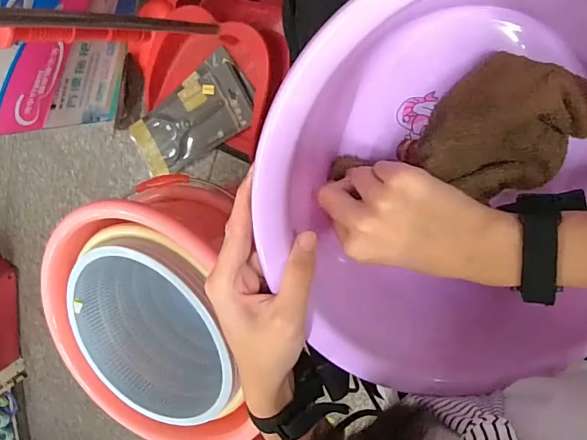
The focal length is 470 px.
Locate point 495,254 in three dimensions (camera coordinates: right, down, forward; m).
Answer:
(0.123, 0.025, 0.274)

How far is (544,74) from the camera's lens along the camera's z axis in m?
0.292

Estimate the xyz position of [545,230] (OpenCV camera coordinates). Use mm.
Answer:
(151, 11, 259)

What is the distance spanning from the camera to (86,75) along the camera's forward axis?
812mm

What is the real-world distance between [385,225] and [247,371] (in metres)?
0.132

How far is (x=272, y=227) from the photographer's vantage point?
275 mm

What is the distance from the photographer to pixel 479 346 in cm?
34.6

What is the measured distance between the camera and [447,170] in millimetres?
303

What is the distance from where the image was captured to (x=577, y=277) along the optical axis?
0.249 m

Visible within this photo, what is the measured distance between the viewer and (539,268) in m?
0.261

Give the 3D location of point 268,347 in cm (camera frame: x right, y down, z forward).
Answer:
(-1.6, 7.9, 28.7)

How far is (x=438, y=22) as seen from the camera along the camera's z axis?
12.65 inches

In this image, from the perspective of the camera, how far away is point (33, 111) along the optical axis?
2.273 feet
